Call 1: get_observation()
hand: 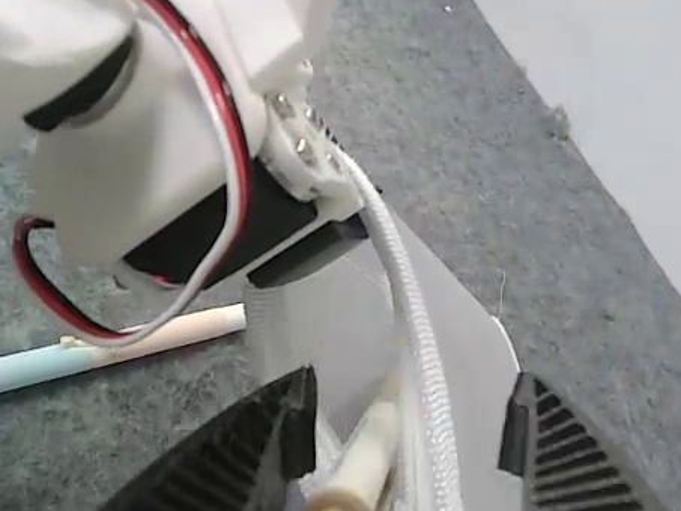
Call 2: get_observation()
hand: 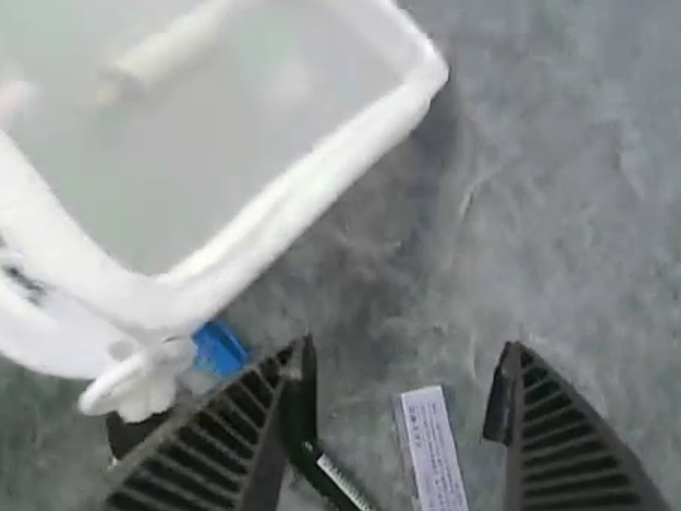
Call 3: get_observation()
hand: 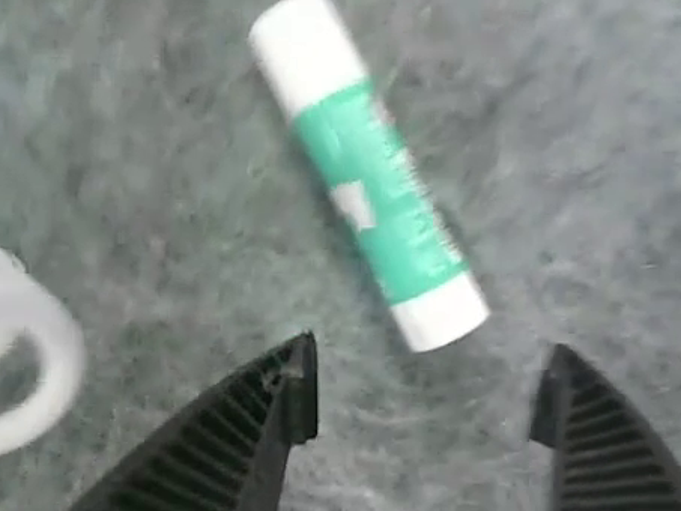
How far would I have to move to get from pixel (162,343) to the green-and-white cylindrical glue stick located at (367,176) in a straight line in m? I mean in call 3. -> 0.063 m
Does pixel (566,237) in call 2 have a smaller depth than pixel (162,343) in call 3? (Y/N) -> N
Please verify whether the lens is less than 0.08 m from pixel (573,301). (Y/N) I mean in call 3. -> N
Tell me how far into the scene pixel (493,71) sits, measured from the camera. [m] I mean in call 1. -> 0.559 m
